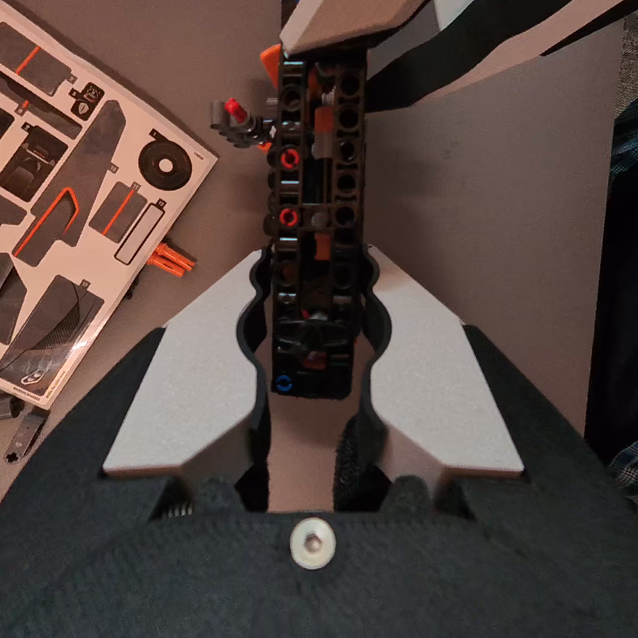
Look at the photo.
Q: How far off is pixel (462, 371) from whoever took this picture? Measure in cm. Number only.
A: 8.2
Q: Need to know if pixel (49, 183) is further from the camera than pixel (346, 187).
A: yes
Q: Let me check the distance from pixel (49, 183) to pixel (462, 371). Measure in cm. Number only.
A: 19.0
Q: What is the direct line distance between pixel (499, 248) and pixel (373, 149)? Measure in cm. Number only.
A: 9.9
